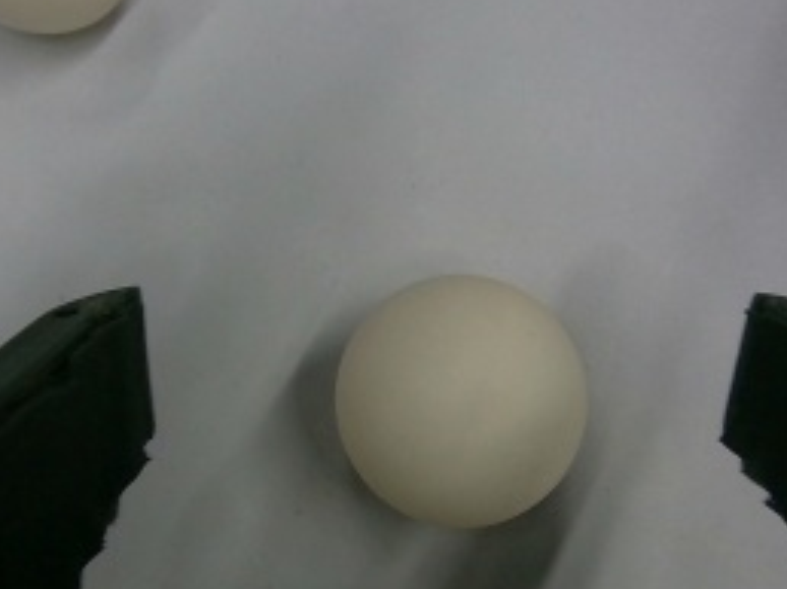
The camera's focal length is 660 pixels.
Query: How wide do my fingers need to spread to hold the cream-white ball at (462, 373)? Reply in plain English.
Result: I'd put it at 3.8cm.
Query: How far off is the cream-white ball at (462, 373) from whoever took this picture? Reply in plain English.
Result: That's 9.1cm.
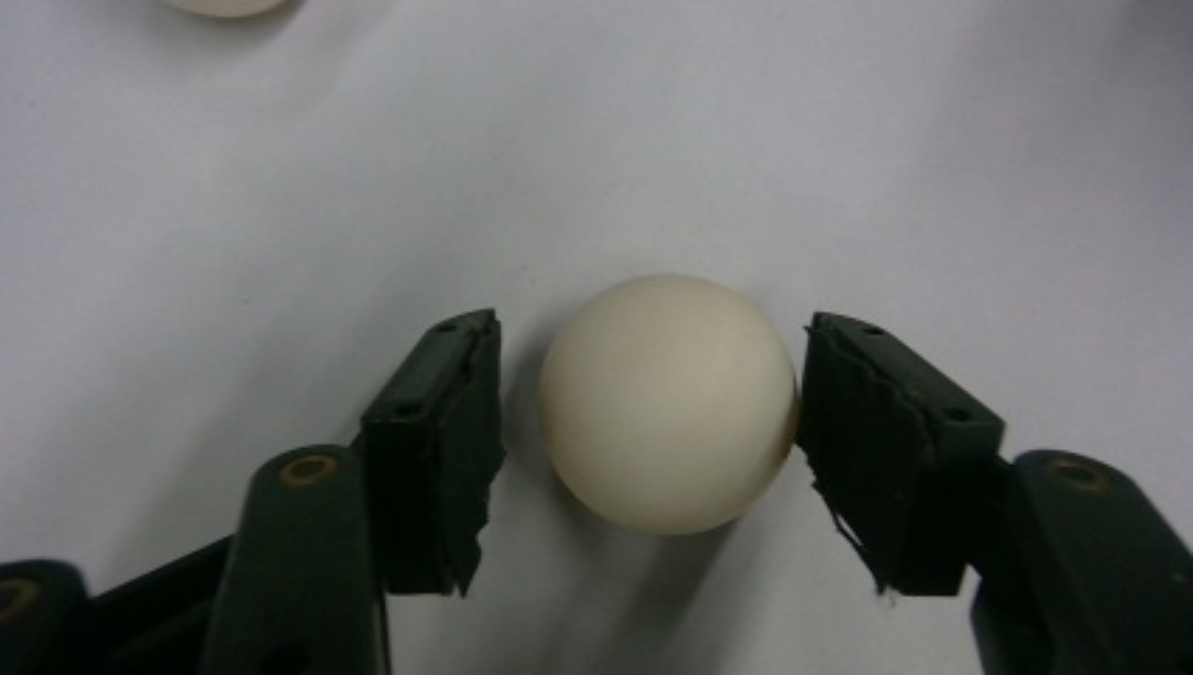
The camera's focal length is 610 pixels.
Query: How far off is the cream-white ball at (668, 397) from whoever took this picture? Reply in plain English.
Result: That's 8.1cm.
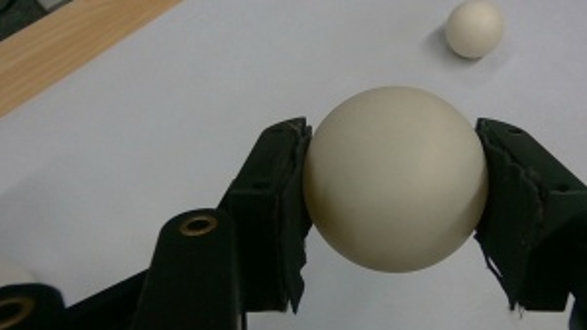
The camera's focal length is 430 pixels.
Query: How far off is the ball at (474, 30) from whoever took this picture? Reply in plain English.
Result: That's 28.6cm.
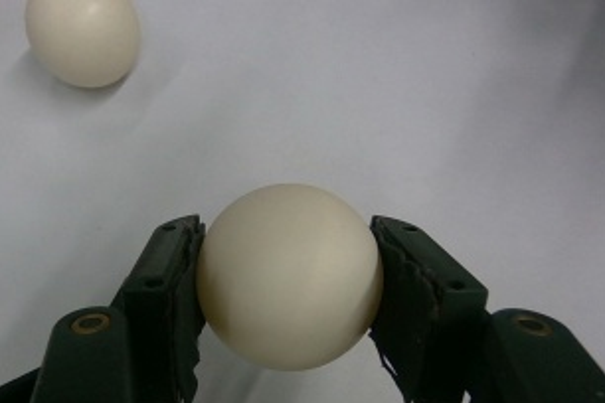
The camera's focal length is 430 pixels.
Query: How far off is the cream-white ball at (289, 265) from whoever took this picture? Reply in plain English.
Result: That's 7.1cm.
